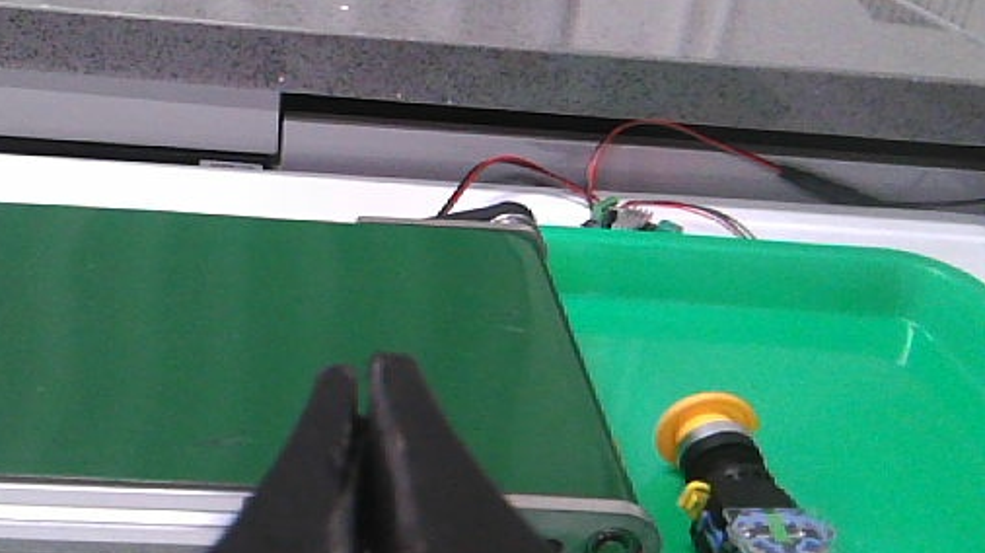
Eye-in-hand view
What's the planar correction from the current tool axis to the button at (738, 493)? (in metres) 0.122 metres right, 0.137 metres down.
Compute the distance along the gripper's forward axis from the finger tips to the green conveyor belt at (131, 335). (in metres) 0.174 metres.
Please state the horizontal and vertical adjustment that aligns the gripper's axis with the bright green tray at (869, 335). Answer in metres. 0.234 metres right, 0.154 metres down.
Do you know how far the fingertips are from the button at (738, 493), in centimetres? 24.2 centimetres.
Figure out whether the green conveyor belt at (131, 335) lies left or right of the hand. Left.
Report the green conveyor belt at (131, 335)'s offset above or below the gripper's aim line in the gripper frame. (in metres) 0.086 metres down.
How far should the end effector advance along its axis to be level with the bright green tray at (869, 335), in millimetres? 288 millimetres.
